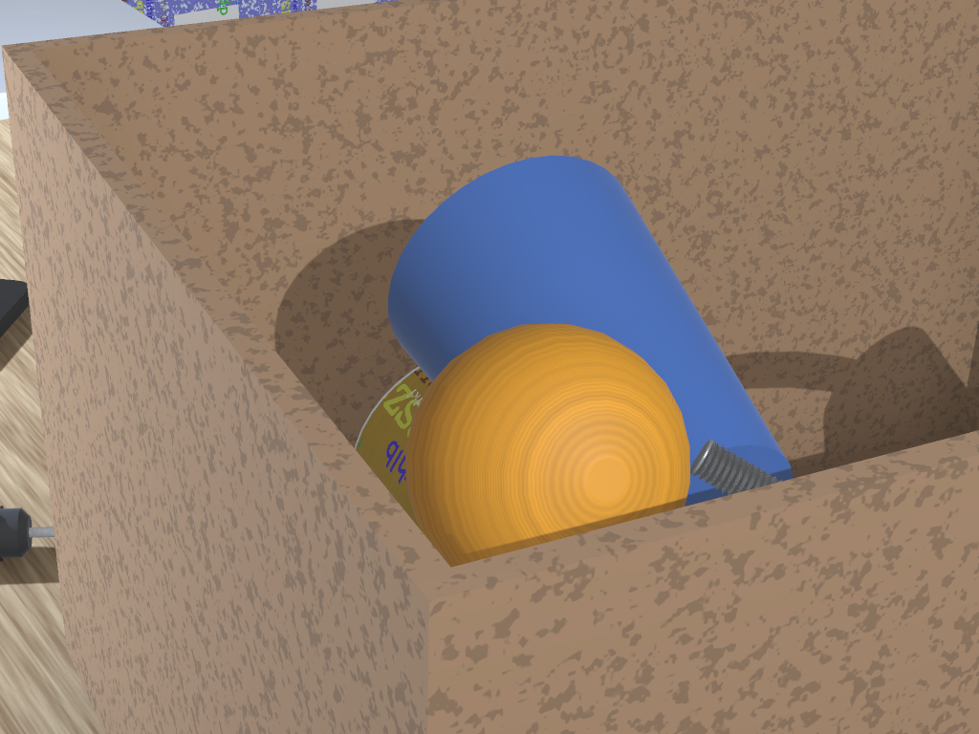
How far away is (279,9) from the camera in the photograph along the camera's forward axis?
3.774 metres

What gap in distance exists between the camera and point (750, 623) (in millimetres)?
313

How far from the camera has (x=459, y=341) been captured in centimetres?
48.8

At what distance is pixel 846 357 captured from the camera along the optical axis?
0.716 metres

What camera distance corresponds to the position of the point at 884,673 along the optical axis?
33.7cm

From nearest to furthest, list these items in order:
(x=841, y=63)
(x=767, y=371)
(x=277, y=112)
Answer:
(x=277, y=112) < (x=841, y=63) < (x=767, y=371)

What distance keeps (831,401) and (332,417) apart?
0.739ft

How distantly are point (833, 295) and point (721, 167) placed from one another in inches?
3.45

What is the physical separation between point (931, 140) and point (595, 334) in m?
0.322

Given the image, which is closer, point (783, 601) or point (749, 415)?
point (783, 601)

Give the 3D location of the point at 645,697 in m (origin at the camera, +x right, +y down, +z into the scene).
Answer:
(0.028, 0.058, 0.309)

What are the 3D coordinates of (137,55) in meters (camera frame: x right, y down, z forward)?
(-0.105, -0.093, 0.524)

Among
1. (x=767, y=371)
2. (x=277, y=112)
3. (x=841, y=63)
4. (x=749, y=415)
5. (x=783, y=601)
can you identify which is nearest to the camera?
(x=783, y=601)

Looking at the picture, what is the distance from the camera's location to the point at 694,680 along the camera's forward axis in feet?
1.028

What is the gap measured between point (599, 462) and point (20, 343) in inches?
19.46

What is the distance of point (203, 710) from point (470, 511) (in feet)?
0.324

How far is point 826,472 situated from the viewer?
31.4 centimetres

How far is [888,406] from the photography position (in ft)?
2.430

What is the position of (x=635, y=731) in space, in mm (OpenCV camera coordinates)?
(26, 65, 312)

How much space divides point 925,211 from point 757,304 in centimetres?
8.2

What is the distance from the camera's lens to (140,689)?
507 mm

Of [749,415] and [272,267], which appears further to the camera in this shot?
[272,267]

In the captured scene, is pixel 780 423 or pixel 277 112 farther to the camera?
pixel 780 423
